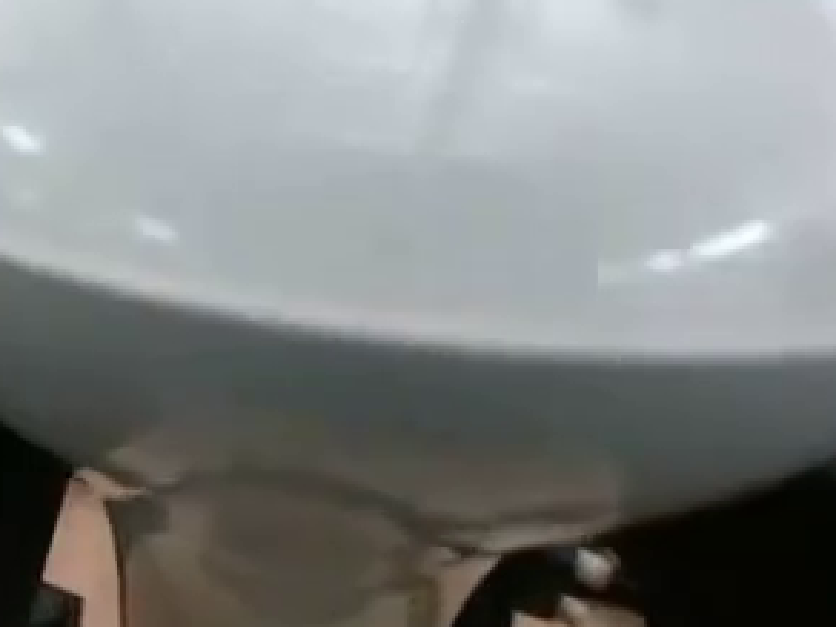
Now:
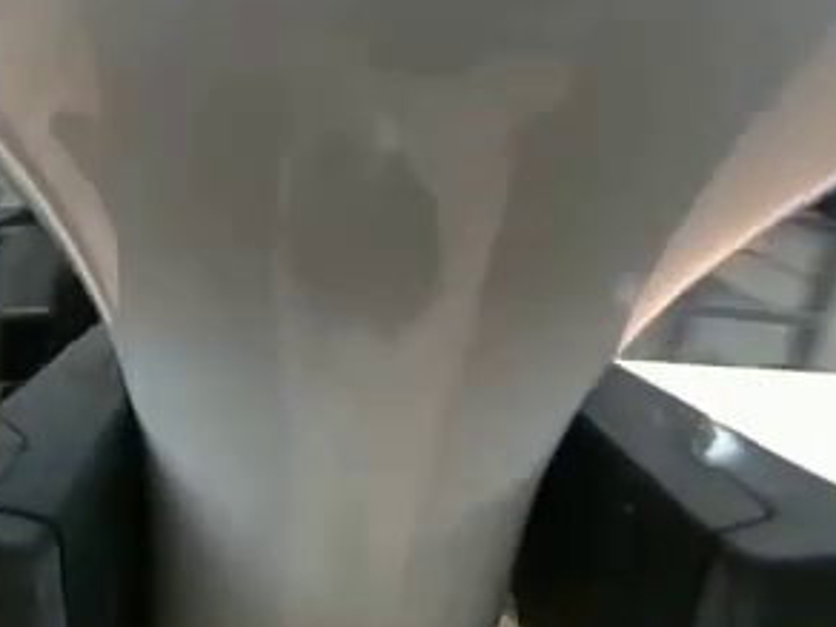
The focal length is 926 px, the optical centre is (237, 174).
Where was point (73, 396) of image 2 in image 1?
on the gripper
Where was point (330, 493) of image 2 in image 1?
out of view
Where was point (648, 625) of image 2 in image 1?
on the gripper
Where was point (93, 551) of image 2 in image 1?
on the gripper
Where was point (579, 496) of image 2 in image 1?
on the gripper
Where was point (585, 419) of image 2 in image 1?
on the gripper
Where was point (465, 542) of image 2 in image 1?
out of view
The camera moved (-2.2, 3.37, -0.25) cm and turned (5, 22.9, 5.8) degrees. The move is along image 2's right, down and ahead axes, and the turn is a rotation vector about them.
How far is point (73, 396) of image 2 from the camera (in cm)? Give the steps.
Same point in image 1: it moves with the camera, so can't triangulate
Depth by eye ≈ 7.6 cm
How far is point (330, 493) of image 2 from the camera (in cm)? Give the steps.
Same point in image 1: out of view, so can't triangulate
Depth by eye ≈ 7.0 cm
